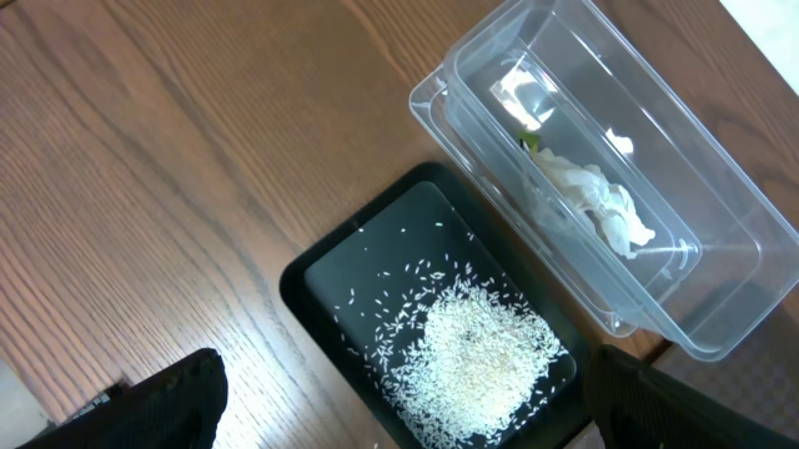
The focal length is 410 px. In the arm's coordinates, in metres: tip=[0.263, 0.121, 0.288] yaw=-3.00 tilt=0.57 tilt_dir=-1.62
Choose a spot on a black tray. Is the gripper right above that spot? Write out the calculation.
Black tray: at (426, 222)
Spot straight below the gripper: (363, 293)
Gap right in the picture ≈ 0.060 m
Gap up in the picture ≈ 0.068 m
Picture right, in the arm's axes = (cos(yaw), sin(yaw)) = (cos(-3.00), sin(-3.00)) = (-0.990, -0.141)
Picture up, in the arm's axes = (-sin(yaw), cos(yaw)) = (0.141, -0.990)
Move = gap right · picture right + gap up · picture up = 0.060 · (-0.990, -0.141) + 0.068 · (0.141, -0.990) = (-0.050, -0.076) m
New position = tip + move = (0.263, 0.121) + (-0.050, -0.076) = (0.213, 0.045) m
Length of the move = √((-0.050)² + (-0.076)²) = 0.091 m
Lined up (within 0.02 m)? 0.091 ≥ 0.02, so no
